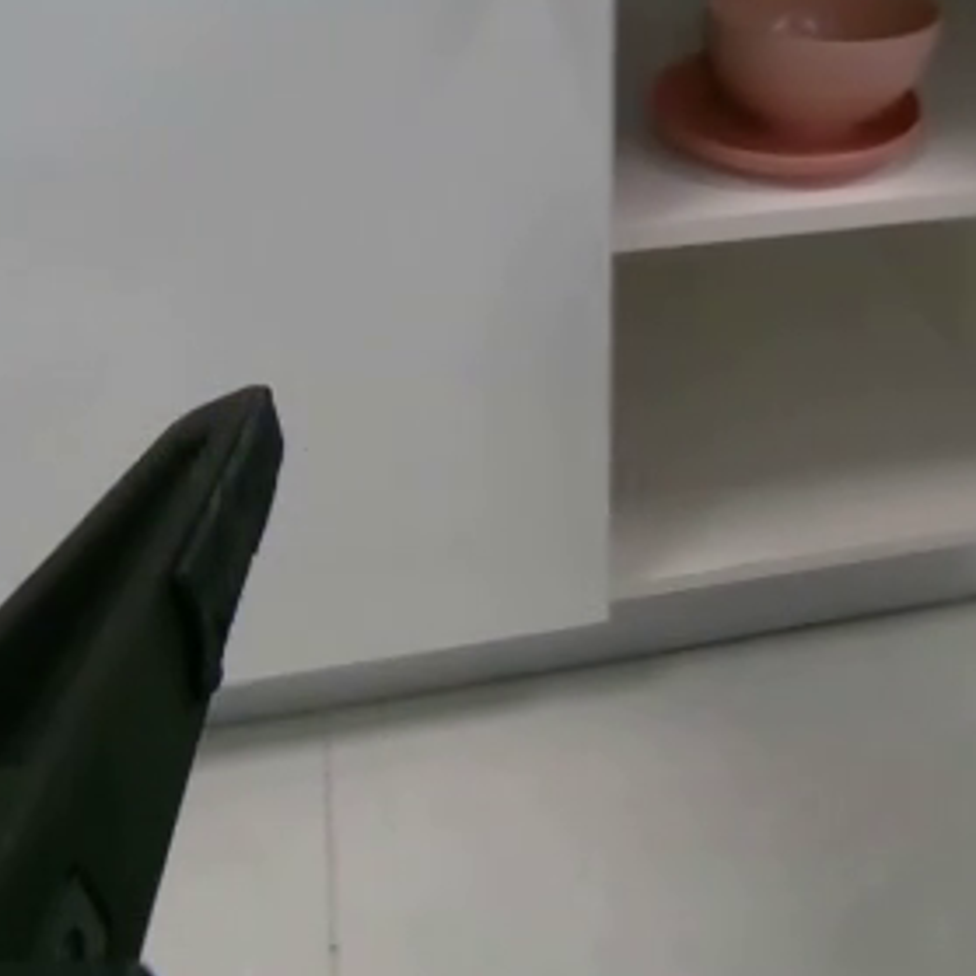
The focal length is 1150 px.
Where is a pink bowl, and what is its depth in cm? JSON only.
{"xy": [802, 43], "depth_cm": 62.8}
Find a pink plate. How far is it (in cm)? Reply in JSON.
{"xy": [708, 127], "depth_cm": 66.8}
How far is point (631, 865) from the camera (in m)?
0.769
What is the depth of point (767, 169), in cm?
65.3
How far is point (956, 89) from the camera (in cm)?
75.0
